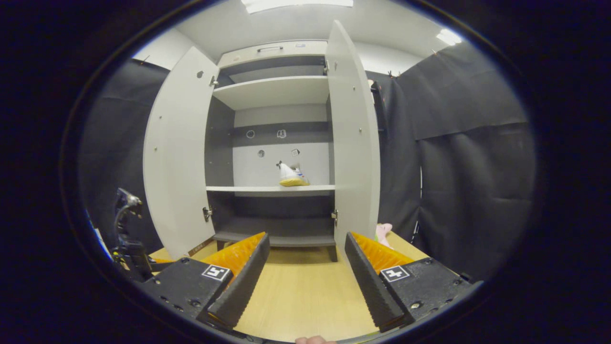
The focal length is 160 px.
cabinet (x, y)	(272, 143)
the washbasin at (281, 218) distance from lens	Not found
